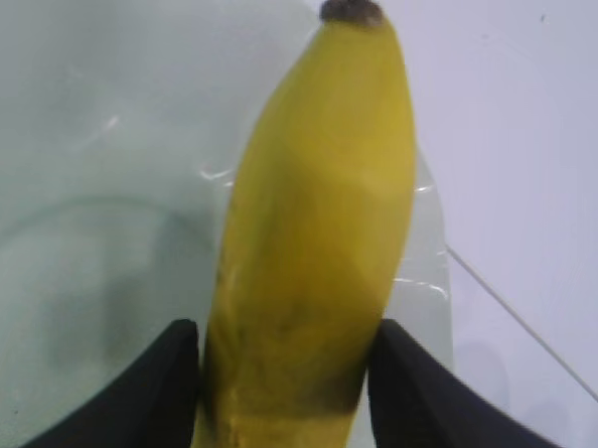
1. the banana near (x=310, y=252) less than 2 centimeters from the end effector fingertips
No.
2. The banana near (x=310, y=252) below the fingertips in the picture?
No.
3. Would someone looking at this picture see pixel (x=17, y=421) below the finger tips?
Yes.
